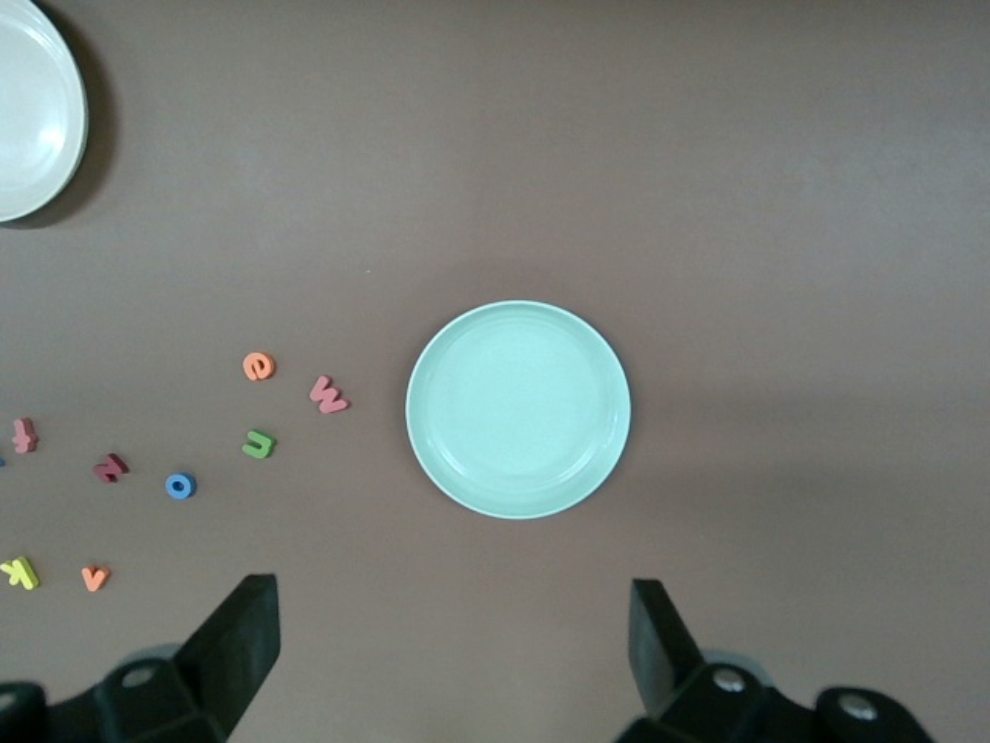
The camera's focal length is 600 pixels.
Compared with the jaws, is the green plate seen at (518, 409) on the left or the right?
right
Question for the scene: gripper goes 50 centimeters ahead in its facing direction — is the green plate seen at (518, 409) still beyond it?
Nope.
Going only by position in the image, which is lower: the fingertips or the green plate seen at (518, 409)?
The fingertips.
